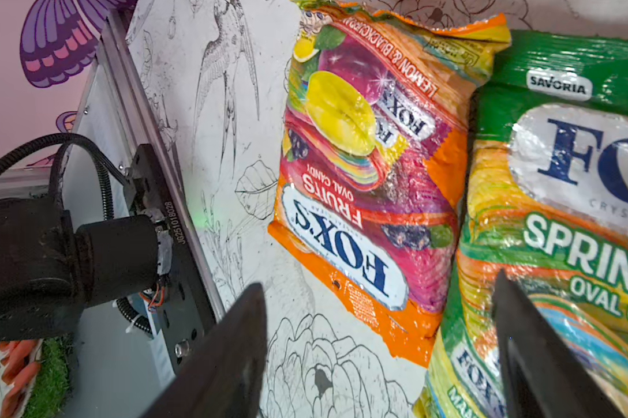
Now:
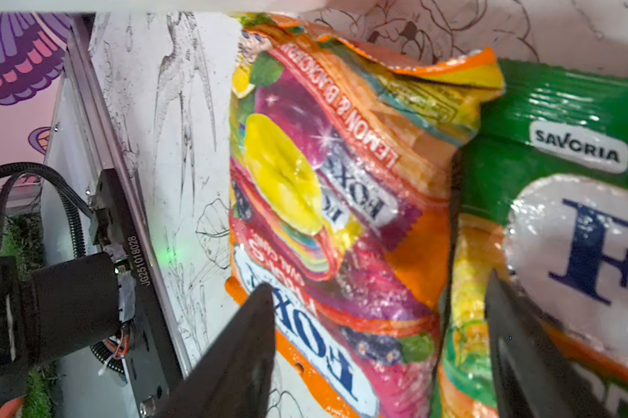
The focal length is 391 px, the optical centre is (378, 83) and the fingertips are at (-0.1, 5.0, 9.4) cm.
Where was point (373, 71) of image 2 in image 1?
[418, 33]
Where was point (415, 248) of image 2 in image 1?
[445, 156]
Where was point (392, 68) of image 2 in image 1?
[433, 30]
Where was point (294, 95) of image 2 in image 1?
[355, 53]
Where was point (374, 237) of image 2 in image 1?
[416, 148]
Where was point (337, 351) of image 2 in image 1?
[373, 257]
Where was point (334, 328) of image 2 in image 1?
[376, 230]
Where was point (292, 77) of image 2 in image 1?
[353, 40]
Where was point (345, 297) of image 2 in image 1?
[389, 199]
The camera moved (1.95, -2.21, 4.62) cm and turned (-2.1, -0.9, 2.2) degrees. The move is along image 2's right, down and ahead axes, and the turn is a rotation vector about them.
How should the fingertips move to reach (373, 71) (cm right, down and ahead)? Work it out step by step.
Same point in image 1: (418, 33)
Lens distortion: small
Without the rotation = (418, 33) rotated by (2.1, 0.9, -2.2) degrees = (422, 17)
Parallax in y = 17 - 71 = -54 px
Pixels from centre = 17 - 83 = -66 px
Depth = (focal length * move down - pixels from centre * move ahead) / parallax = (391 * (-2.21) - (-66) * 4.62) / (-54) = (-864.11 - (-304.92)) / (-54) = -559.19 / (-54) = 10.4 cm
Right of the camera = (x - centre x) * depth / focal length = (373 - 378) * 10.4 / 391 = -0.1 cm
Down from the camera = (y - centre y) * depth / focal length = (71 - 83) * 10.4 / 391 = -0.3 cm
Offset = (right, down, depth) - fingertips = (-0.1, -0.3, 10.4) - (-0.1, 5.0, 9.4) = (0.0, -5.3, 1.0) cm
Between the fingers? no
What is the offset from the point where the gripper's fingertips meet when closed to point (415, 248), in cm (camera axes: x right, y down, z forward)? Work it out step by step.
Same point in image 1: (445, 156)
Lens distortion: small
Without the rotation = (445, 156) rotated by (2.1, 0.9, -2.2) degrees = (453, 139)
Parallax in y = 139 - 248 = -109 px
Pixels from centre = 139 - 83 = 56 px
Depth = (focal length * move down - pixels from centre * move ahead) / parallax = (391 * (-2.21) - 56 * 4.62) / (-109) = (-864.11 - 258.72) / (-109) = -1122.83 / (-109) = 10.3 cm
Right of the camera ≈ 1.0 cm
Down from the camera ≈ 4.1 cm
Offset = (right, down, depth) - fingertips = (1.0, 4.1, 10.3) - (-0.1, 5.0, 9.4) = (1.1, -0.9, 0.9) cm
Between the fingers? maybe
